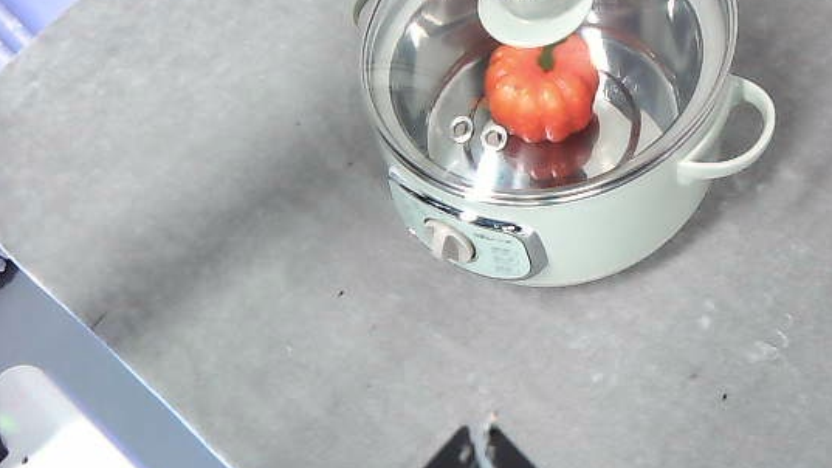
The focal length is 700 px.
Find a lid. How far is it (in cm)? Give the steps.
Position in the image: (538, 34)
Edges: (363, 71), (727, 71)
Size in pixels = 727 − 363 = 364 px
Actual size ≈ 23.4 cm
Depth = focal length × actual size ÷ size in pixels = 700 × 23.4 ÷ 364 = 45.0 cm
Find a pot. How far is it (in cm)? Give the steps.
Position in the image: (591, 244)
Edges: (369, 113), (775, 113)
Size in pixels = 775 − 369 = 406 px
Actual size ≈ 25.0 cm
Depth = focal length × actual size ÷ size in pixels = 700 × 25.0 ÷ 406 = 43.1 cm
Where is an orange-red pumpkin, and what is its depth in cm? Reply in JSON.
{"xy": [541, 90], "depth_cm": 47.3}
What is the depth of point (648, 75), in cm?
53.1
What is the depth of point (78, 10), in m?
0.741
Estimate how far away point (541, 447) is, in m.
0.488
